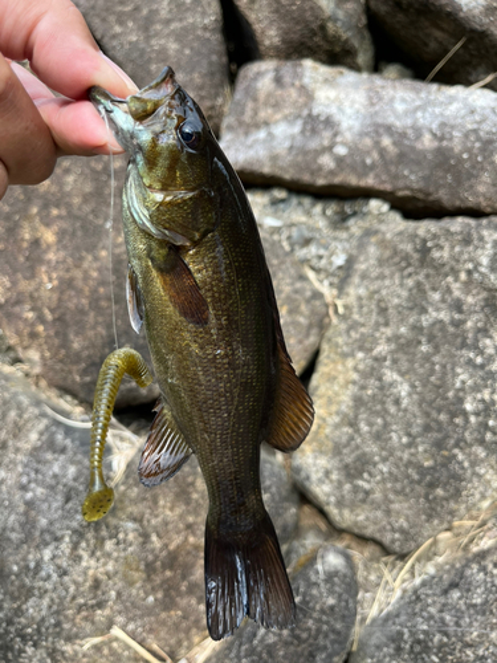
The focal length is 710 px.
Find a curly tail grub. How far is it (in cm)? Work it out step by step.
Position in the image: (102, 421)
Endpoints: (89, 521), (123, 348)
Size in pixels = √((123 - 89)² + (521 - 348)²) = 176 px
Actual size ≈ 6.4 cm
Distance = focal length · actual size / size in pixels = 710 · 6.4 / 176 = 25.8 cm
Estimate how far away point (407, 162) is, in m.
0.38
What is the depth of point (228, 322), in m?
0.25
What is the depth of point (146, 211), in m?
0.24
